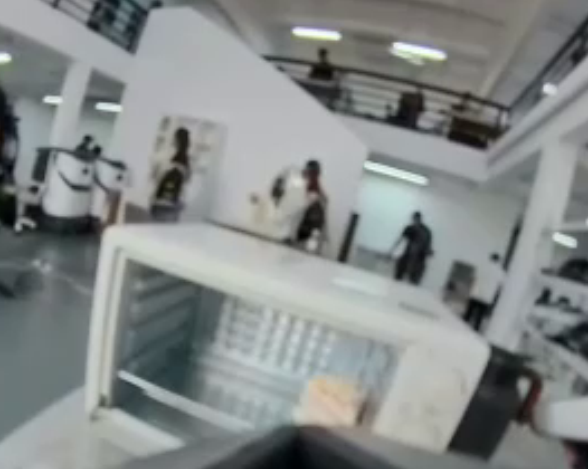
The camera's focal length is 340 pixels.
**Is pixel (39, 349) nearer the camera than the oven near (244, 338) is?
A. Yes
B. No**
B.

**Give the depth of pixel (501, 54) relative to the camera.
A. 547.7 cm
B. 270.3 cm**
A.

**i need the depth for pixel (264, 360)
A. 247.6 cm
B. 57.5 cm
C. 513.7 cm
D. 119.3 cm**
B.

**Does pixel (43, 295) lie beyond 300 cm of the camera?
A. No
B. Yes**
A.

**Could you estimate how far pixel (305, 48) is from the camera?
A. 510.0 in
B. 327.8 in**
B.

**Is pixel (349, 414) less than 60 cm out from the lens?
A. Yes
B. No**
A.

